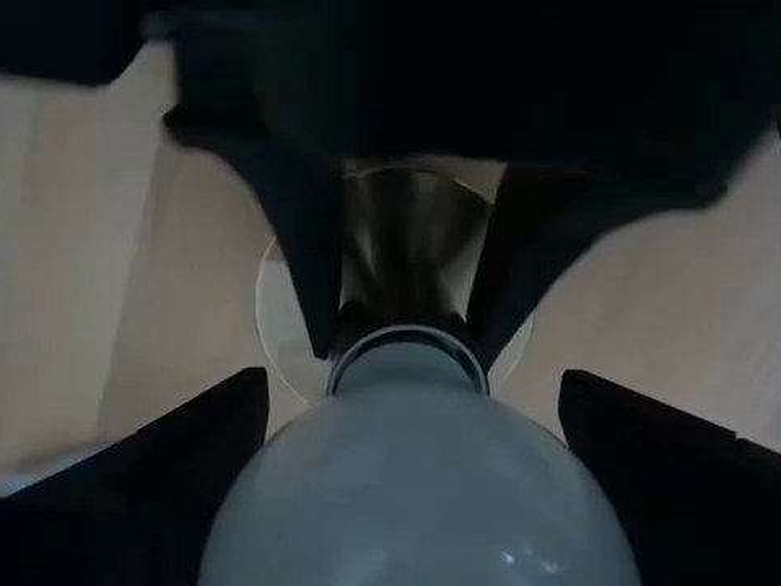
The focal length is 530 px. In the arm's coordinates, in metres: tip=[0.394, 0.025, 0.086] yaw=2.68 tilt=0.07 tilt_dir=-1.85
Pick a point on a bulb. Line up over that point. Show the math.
Bulb: at (415, 487)
Spot straight below the gripper: (410, 385)
Offset right in the picture ≈ -0.003 m
Offset up in the picture ≈ 0.010 m (as if seen from straight overhead; perspective puts the point's pixel below the landing spot)
Picture right, in the arm's axes = (cos(yaw), sin(yaw)) = (cos(2.68), sin(2.68)) = (-0.895, 0.445)
Picture up, in the arm's axes = (-sin(yaw), cos(yaw)) = (-0.445, -0.895)
Move = offset right × picture right + offset up × picture up = -0.003 × (-0.895, 0.445) + 0.010 × (-0.445, -0.895) = (-0.002, -0.010) m
New position = tip + move = (0.394, 0.025) + (-0.002, -0.010) = (0.392, 0.015) m
Length of the move = √((-0.002)² + (-0.010)²) = 0.010 m
Lined up before the move (within 0.02 m)? 0.010 < 0.02, so yes
